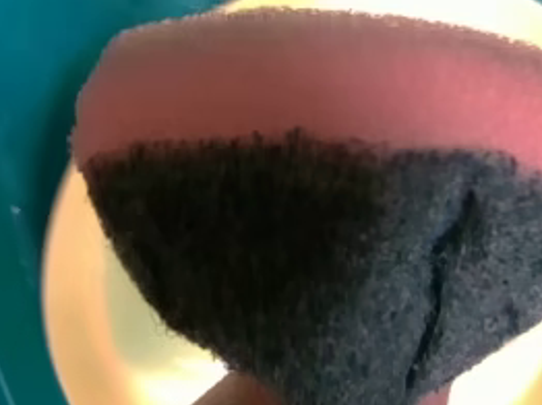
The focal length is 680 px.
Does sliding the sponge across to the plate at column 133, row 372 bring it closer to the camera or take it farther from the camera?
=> Farther.
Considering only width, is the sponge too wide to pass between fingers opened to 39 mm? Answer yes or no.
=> Yes.
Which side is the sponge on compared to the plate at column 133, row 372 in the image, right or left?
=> Right.
